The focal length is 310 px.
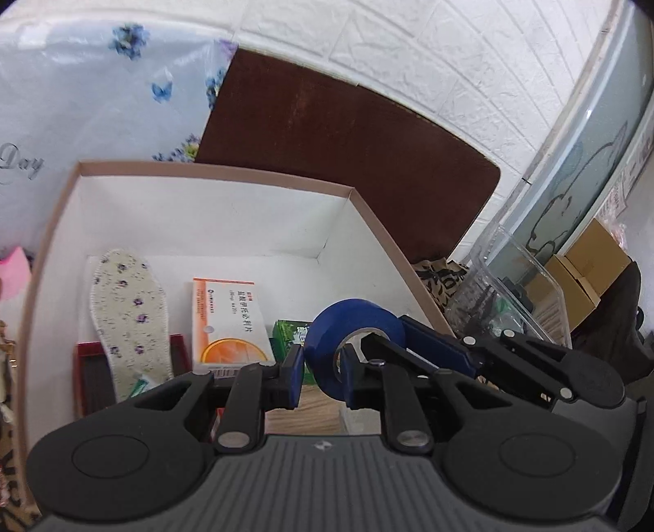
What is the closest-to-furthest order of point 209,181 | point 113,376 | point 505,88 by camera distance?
point 113,376 → point 209,181 → point 505,88

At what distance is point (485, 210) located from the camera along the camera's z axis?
0.615 m

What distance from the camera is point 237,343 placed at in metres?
0.233

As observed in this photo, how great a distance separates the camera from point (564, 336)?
0.360 meters

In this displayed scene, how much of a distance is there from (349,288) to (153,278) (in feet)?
0.704

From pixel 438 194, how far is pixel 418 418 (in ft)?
1.372

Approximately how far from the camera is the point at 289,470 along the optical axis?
5.0 cm

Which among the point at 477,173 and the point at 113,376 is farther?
the point at 477,173

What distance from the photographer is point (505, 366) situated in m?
0.126

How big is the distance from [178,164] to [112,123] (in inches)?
3.00

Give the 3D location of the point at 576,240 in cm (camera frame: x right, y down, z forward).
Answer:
(129.8, -19.2, 114.3)

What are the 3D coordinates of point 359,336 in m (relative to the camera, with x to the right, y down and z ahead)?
(0.018, 0.029, 0.149)

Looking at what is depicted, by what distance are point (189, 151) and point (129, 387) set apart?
0.677 feet

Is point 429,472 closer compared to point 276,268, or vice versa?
point 429,472

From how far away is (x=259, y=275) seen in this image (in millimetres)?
350

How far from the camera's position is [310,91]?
245mm

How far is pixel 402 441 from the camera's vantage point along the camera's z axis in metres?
0.058
